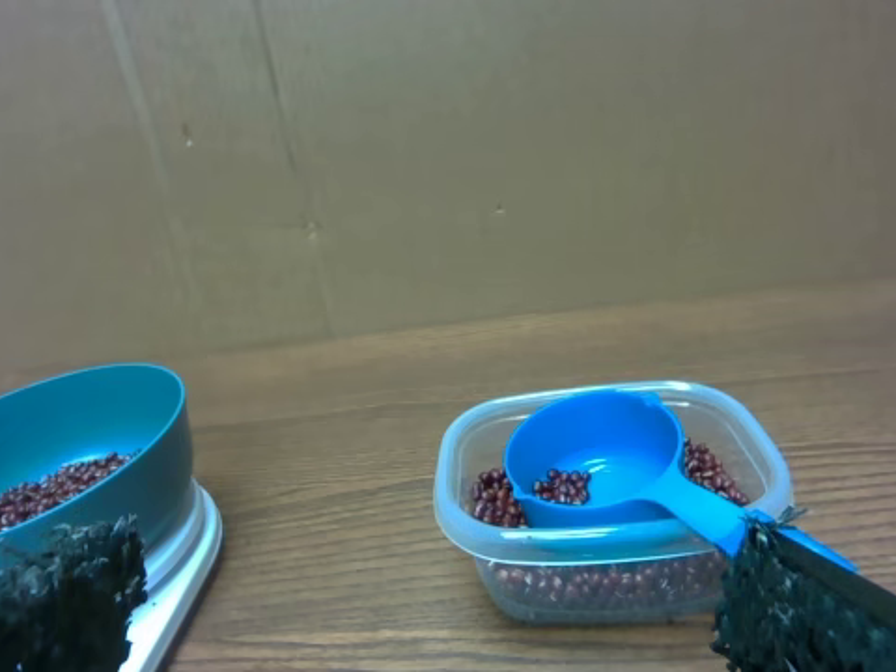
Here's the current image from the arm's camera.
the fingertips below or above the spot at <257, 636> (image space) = above
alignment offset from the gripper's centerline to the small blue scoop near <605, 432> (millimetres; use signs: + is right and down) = [90, 119]
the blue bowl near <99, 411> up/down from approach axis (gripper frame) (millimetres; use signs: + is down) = 144
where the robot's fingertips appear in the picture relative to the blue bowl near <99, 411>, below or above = below
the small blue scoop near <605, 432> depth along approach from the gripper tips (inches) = 8.4
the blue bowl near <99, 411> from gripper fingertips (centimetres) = 38.3
